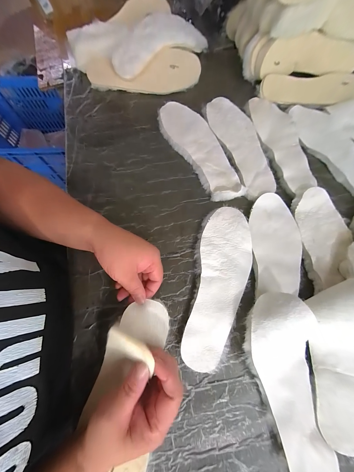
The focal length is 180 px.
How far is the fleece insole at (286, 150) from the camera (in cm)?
40.8
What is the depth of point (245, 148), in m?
0.394
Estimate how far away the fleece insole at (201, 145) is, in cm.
39.3
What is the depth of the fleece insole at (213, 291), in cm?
30.7
